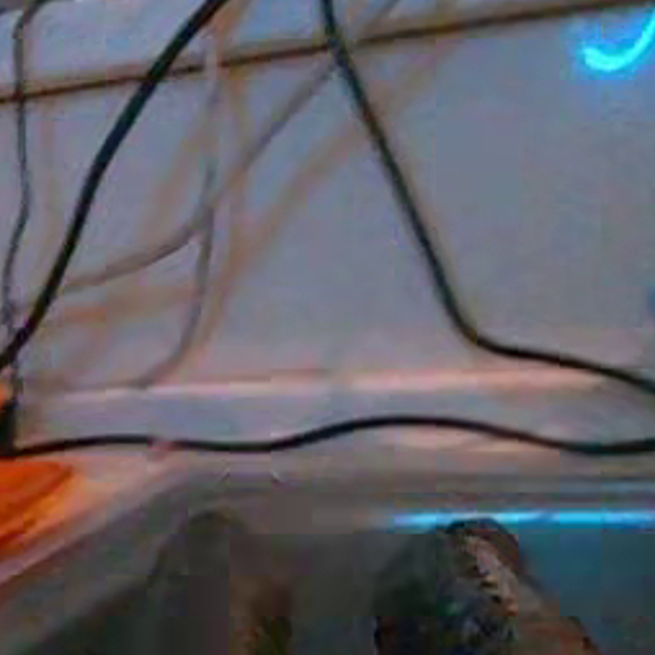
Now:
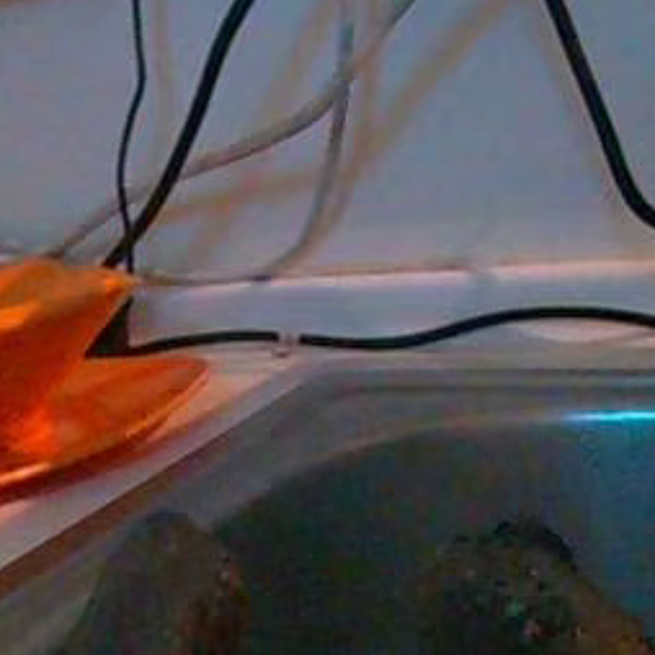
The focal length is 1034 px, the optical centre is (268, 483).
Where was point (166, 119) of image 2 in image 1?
[49, 238]
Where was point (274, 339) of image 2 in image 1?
[149, 443]
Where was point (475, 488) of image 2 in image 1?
[323, 585]
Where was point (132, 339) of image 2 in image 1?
[18, 440]
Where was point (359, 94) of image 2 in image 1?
[225, 219]
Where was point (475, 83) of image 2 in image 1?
[330, 214]
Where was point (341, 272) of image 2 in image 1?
[214, 380]
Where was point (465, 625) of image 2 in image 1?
on the gripper
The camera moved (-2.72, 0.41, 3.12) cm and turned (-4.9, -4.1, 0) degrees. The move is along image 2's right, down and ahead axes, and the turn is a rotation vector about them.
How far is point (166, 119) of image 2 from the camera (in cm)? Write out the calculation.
In image 1: (49, 238)
Lens distortion: small
Corrected for the turn = (49, 238) rotated by (4.9, 4.1, 0) degrees = (121, 146)
Disparity in x = 121 - 166 = -45 px
Pixels from centre = 121 - 268 = -147 px
Depth = (focal length * move right - pixels from centre * move ahead) / disparity = (1034 * (-2.72) - (-147) * 3.12) / (-45) = (-2812.48 - (-458.64)) / (-45) = -2353.84 / (-45) = 52.3 cm
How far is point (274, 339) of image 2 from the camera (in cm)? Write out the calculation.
In image 1: (149, 443)
Lens distortion: small
Corrected for the turn = (149, 443) rotated by (4.9, 4.1, 0) degrees = (223, 354)
Disparity in x = 223 - 274 = -51 px
Pixels from centre = 223 - 268 = -45 px
Depth = (focal length * move right - pixels from centre * move ahead) / disparity = (1034 * (-2.72) - (-45) * 3.12) / (-51) = (-2812.48 - (-140.4)) / (-51) = -2672.08 / (-51) = 52.4 cm
